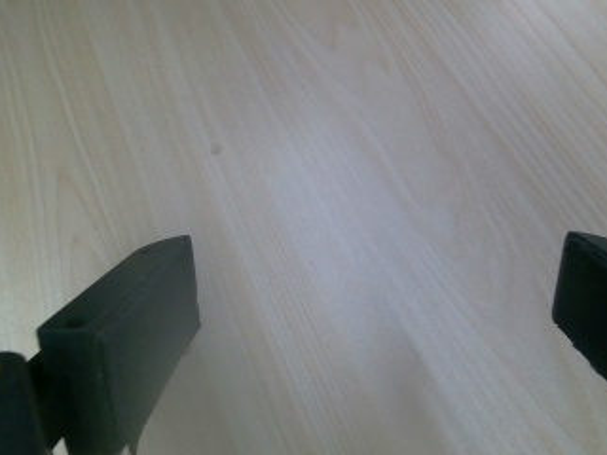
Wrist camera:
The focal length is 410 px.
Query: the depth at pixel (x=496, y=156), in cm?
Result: 21 cm
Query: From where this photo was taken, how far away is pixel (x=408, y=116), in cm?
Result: 22 cm
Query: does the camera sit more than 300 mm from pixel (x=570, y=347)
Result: nope
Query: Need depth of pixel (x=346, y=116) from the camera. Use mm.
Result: 226 mm
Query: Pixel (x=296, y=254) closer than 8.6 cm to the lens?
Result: nope
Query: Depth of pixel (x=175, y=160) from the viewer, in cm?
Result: 22 cm
